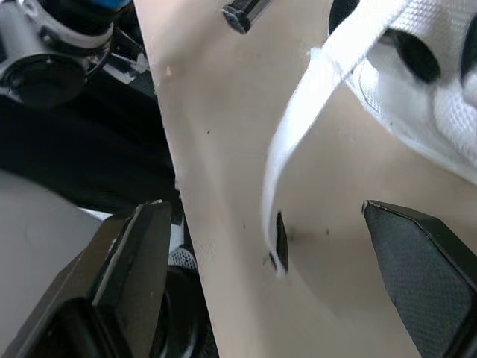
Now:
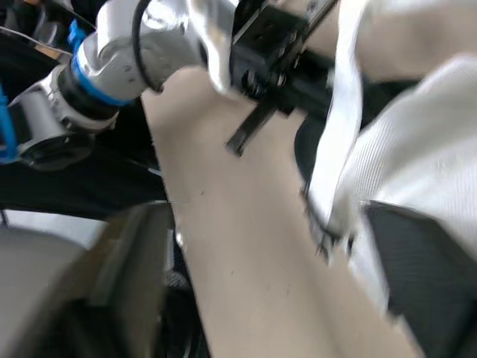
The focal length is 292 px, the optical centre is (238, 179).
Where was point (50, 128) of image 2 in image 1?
[26, 44]
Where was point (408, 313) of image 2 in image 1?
on the gripper
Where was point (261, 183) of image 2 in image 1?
[283, 88]
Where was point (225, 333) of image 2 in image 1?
[228, 299]
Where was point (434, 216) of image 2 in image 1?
on the gripper
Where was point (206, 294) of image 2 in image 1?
[205, 249]
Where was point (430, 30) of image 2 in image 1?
out of view
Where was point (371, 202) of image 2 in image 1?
on the gripper
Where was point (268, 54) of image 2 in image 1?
out of view
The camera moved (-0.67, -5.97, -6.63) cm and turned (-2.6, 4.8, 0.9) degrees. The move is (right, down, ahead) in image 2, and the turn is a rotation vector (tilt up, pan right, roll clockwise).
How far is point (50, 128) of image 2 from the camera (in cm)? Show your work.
Match in image 1: (26, 44)
Lens distortion: small
Corrected for the turn = (26, 44) rotated by (2.6, -4.8, -0.9) degrees = (-22, 21)
Disparity in y = 21 − 128 = -107 px
Pixels from centre = 21 − 179 = -158 px
Depth = (focal length × move down − pixels from centre × move ahead) ÷ disparity = (292 × (-5.97) − (-158) × (-6.63)) ÷ (-107) = (-1743.24 − 1047.54) ÷ (-107) = -2790.78 ÷ (-107) = 26.1 cm
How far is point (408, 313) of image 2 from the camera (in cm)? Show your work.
Match in image 1: it moves with the camera, so can't triangulate
Depth by eye ≈ 7.6 cm
